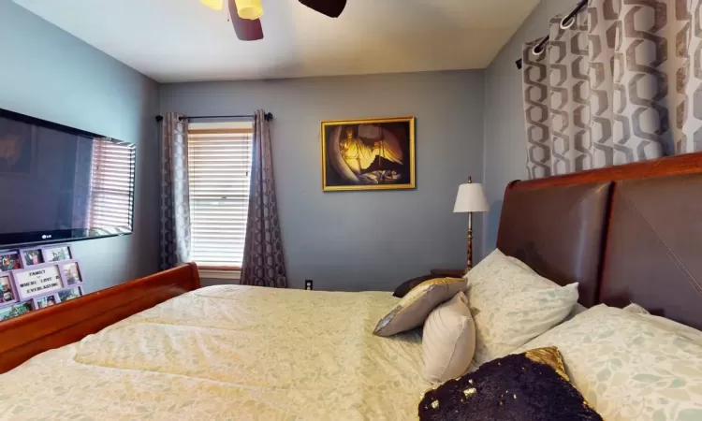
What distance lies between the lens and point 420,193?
118 inches

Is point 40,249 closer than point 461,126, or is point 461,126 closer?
point 40,249

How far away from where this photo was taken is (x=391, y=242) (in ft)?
9.94

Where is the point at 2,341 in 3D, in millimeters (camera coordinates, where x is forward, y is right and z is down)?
(1125, -1247, 470)

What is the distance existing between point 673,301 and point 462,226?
2.16 m

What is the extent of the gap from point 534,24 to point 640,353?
2.11 m

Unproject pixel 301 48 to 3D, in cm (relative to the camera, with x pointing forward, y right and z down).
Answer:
(251, -39, -129)

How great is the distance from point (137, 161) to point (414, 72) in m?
2.76

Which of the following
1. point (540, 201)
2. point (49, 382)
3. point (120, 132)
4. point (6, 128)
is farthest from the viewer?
point (120, 132)

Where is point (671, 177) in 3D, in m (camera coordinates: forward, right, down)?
(0.85, 0.87, -0.09)

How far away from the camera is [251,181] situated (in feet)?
10.1

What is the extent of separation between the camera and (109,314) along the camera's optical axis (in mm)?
1596

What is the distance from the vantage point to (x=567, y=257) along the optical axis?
3.91 ft

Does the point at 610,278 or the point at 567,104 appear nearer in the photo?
the point at 610,278

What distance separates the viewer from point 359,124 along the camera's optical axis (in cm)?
301

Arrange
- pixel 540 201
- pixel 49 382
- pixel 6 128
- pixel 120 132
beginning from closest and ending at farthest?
pixel 49 382
pixel 540 201
pixel 6 128
pixel 120 132

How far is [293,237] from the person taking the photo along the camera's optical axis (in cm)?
313

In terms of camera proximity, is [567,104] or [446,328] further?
[567,104]

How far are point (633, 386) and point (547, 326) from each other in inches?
14.7

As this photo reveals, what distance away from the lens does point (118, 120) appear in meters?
2.75

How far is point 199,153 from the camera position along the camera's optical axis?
10.5 feet

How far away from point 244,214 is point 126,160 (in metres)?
1.07

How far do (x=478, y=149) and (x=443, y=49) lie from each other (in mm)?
946
